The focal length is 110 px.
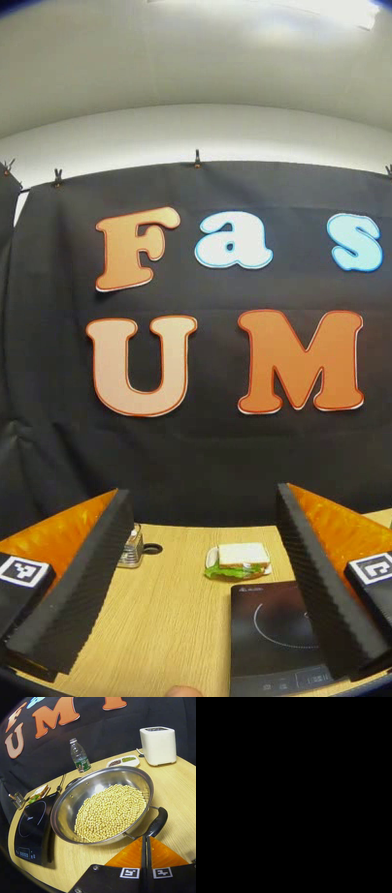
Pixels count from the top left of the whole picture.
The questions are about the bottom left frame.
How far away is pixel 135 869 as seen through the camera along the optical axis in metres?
0.07

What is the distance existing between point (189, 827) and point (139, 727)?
773 mm

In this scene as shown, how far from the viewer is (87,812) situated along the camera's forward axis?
0.972 feet

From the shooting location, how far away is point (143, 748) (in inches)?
17.62

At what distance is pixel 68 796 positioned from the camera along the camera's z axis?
332 millimetres

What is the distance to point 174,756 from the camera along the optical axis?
331 mm

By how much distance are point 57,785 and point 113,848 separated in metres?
0.57

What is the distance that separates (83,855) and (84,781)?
0.776ft

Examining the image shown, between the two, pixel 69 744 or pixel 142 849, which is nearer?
pixel 142 849

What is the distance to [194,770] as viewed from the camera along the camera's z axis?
26.7cm

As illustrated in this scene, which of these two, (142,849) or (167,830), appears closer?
(142,849)

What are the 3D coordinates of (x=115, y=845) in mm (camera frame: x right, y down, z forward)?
(25, 116, 209)

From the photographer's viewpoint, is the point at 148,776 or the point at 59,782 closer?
the point at 148,776

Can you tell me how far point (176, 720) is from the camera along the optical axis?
0.49 metres

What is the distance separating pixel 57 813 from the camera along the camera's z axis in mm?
282

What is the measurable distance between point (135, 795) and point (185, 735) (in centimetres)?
79.5

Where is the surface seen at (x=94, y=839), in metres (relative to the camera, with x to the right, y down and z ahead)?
(-0.015, 0.105, 0.224)
